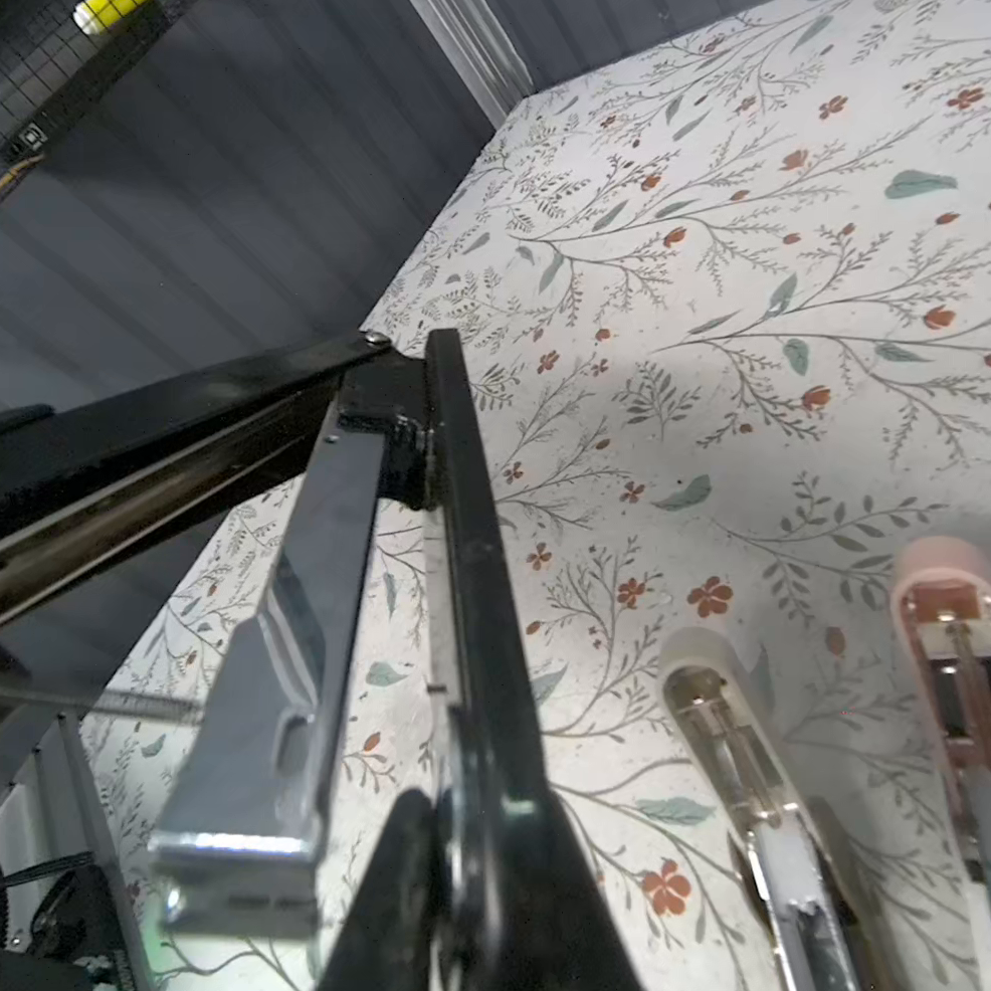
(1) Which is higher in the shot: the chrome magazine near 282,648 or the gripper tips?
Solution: The chrome magazine near 282,648 is higher in the shot.
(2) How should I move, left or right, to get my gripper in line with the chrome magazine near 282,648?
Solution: For the chrome magazine near 282,648, it's left.
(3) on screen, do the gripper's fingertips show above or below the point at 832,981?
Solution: The gripper's fingertips appear above the point at 832,981 in the photo.
